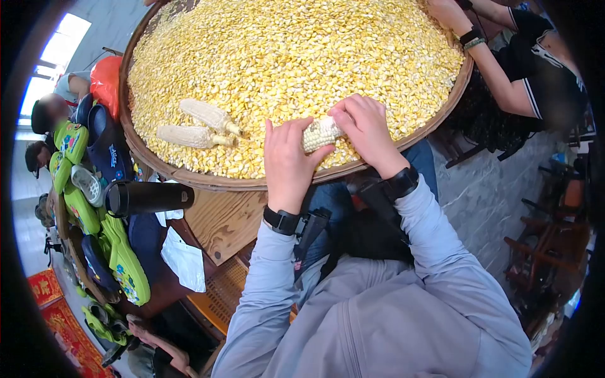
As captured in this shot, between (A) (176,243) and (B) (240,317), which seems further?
(A) (176,243)

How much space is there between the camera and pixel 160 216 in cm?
43.2

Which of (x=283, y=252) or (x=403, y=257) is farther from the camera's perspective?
(x=403, y=257)

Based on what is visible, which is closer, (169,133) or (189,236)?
(169,133)

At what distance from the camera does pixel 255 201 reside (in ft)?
1.405

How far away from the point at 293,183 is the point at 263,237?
0.100 metres

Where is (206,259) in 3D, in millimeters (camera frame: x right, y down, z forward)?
(-279, 204, 455)

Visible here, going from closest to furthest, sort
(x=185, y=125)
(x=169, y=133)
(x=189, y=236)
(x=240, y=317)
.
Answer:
(x=240, y=317) → (x=169, y=133) → (x=185, y=125) → (x=189, y=236)

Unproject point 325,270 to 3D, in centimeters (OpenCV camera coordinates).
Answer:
(3.8, 17.7, 37.5)

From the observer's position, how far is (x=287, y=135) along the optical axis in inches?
11.05

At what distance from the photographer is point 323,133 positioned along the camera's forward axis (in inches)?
11.93

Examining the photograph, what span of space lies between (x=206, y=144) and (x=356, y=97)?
299mm

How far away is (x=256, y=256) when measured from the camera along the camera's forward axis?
302 mm

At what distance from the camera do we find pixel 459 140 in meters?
0.786

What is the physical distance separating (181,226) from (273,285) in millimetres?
350

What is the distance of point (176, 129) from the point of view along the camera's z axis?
336 millimetres

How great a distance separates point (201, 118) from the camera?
34.3 centimetres

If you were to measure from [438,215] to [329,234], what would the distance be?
0.757ft

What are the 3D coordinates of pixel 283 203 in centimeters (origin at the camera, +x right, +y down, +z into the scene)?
(-3.5, 2.6, 28.9)

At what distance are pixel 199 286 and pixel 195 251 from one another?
110 mm

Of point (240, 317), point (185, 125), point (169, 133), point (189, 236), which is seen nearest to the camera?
point (240, 317)

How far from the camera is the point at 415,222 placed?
0.894 feet

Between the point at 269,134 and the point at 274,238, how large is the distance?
0.165 meters
